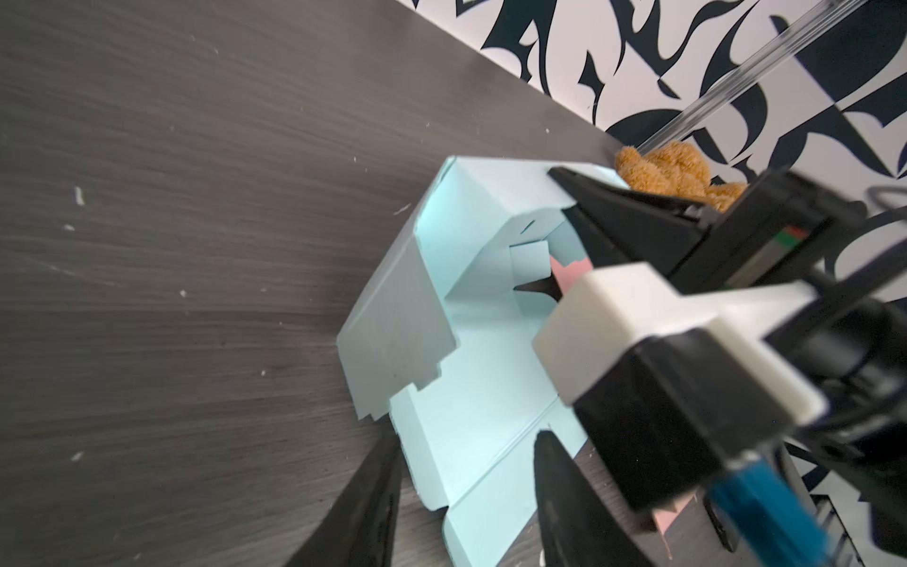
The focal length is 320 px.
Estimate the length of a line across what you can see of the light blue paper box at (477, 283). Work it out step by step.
Actual span ≈ 19.6 cm
Edges: (443, 506), (497, 159)
Span in pixels = √((497 - 443)² + (506 - 159)²) = 351 px
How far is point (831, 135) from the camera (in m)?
0.573
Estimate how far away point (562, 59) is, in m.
0.595
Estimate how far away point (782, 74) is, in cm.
63.7
